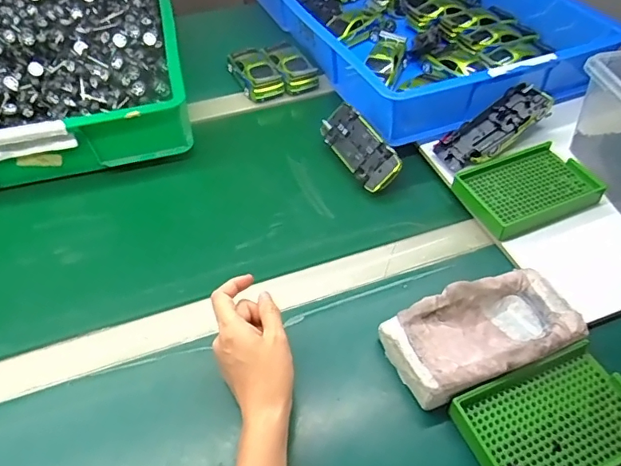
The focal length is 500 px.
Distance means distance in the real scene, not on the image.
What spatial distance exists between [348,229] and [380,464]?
251mm

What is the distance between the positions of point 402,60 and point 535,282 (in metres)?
0.412

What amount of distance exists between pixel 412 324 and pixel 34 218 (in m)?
0.502

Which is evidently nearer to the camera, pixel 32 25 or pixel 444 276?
pixel 444 276

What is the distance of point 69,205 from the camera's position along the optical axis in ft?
2.158

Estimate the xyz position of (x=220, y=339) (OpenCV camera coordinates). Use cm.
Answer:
(-7.3, 8.6, 40.5)

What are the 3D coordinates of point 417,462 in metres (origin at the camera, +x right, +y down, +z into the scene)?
(0.083, 0.180, 0.392)

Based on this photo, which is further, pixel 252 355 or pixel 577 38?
pixel 577 38

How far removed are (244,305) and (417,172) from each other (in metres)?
0.302

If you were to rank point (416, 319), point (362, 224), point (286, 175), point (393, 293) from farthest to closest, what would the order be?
point (286, 175)
point (362, 224)
point (393, 293)
point (416, 319)

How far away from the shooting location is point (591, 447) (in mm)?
383

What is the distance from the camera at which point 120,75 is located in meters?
0.656

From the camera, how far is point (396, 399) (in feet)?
1.398

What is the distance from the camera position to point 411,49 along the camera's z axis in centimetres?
75.6

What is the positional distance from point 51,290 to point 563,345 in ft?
1.631

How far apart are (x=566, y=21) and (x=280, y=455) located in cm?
71.5

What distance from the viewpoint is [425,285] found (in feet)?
1.663

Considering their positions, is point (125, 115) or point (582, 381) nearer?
point (582, 381)

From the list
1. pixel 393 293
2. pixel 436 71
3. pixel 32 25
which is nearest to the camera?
pixel 393 293

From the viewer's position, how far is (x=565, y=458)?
378 mm

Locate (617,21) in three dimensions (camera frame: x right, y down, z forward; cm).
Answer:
(40.8, -28.0, 66.5)

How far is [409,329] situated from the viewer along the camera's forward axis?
0.435 m

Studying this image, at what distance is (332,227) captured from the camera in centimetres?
56.1
